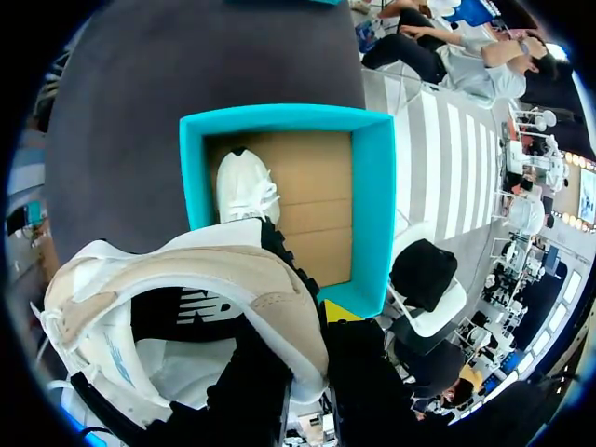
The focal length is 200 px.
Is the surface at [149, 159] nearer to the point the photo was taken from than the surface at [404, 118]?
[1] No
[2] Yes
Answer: 2
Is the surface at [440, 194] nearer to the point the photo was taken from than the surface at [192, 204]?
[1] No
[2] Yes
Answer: 1
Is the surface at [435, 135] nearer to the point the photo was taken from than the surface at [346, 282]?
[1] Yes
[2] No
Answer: 2
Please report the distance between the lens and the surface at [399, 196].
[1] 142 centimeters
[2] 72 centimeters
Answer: 1
